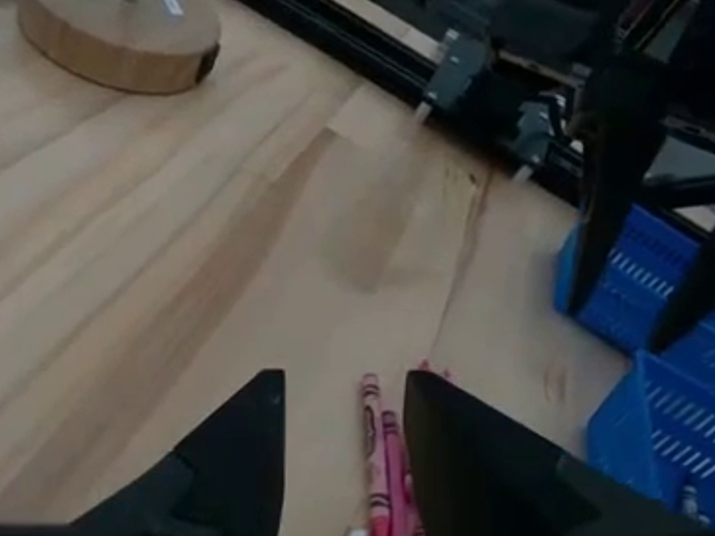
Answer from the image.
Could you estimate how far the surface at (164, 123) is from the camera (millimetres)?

The surface at (164, 123) sits about 421 millimetres away.

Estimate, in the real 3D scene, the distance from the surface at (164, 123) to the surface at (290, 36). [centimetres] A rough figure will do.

approx 22 centimetres

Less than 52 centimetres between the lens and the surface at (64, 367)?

yes

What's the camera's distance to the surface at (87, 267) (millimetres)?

Estimated at 311 millimetres.

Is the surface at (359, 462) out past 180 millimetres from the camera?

yes

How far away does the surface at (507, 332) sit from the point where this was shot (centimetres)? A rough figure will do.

Close to 44 centimetres.

